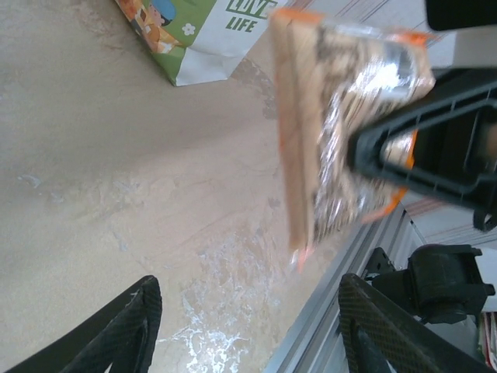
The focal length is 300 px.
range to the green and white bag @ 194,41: 33.1 cm
